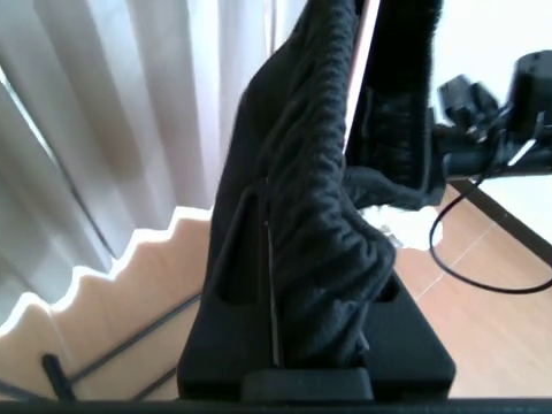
Operator: What's the depth to the spot at pixel 527,202 (centimetres)?
Robot: 153.7 cm
Operator: Range to the spot at pixel 54,38 (centimetres)?
Robot: 76.1 cm
Operator: What's the extra depth of the spot at pixel 96,380 beyond the spot at pixel 56,189 (centimetres)?
Robot: 17.4 cm
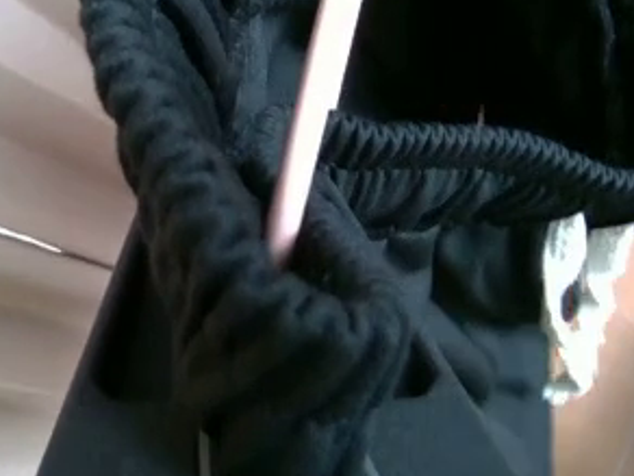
Operator: What's the depth to the spot at pixel 40,74 (centimetres)?
Robot: 96.9 cm
Operator: Range to the spot at pixel 79,318 (centimetres)?
Robot: 119.5 cm
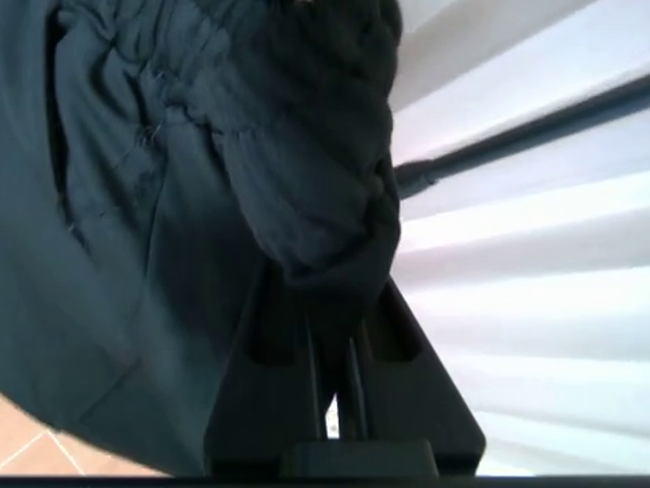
Operator: What's the depth to the spot at pixel 576,193 (centimetres)?
Robot: 76.9 cm
Operator: Range to the spot at pixel 503,206 (centimetres)?
Robot: 87.6 cm
